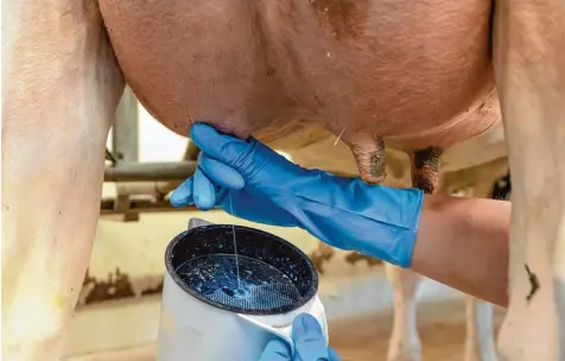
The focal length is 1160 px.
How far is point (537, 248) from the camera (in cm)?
98.1
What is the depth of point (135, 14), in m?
1.078
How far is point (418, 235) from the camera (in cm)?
126.6
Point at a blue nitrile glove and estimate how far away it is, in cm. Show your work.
Position in the image: (302, 197)
Edges: (200, 166), (413, 233)
Apparent size = √((413 - 200)² + (233 - 166)²) = 223 px
Actual size ≈ 24.5 cm
Distance = focal length · actual size / apparent size = 1160 · 24.5 / 223 = 127.4 cm
